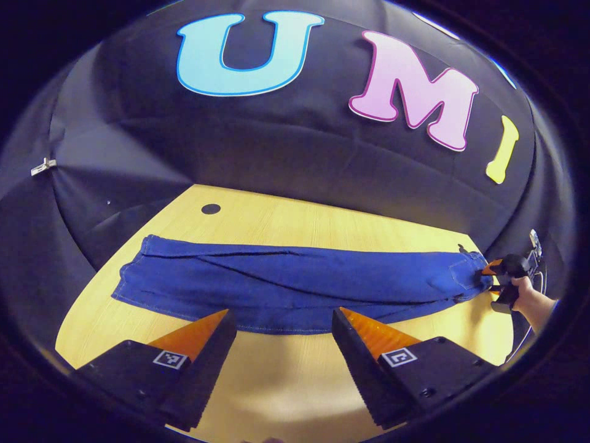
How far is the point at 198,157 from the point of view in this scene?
1.656 ft

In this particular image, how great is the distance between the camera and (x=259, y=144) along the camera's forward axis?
45.5 centimetres

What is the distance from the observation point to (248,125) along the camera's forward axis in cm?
40.7

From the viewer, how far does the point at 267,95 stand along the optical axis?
0.34 m

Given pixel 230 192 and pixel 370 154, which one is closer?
pixel 370 154

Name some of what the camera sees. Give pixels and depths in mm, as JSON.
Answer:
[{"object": "jeans", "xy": [289, 286], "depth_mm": 331}, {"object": "table", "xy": [283, 224], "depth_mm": 519}]

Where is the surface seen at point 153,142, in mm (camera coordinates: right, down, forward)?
(-426, -280, 440)

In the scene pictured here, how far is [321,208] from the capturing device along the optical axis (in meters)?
0.63

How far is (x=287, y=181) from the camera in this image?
22.07 inches

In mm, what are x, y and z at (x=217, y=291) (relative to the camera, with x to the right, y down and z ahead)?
(-129, 134, 294)

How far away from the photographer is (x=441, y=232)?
630mm

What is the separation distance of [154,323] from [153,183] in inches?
21.31

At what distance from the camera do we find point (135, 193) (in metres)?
0.52

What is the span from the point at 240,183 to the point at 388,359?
0.60m

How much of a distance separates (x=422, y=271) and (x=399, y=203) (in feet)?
0.83

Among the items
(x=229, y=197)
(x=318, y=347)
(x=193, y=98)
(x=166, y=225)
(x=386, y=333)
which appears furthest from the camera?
(x=229, y=197)

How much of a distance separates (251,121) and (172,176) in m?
0.36

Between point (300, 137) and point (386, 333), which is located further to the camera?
point (300, 137)
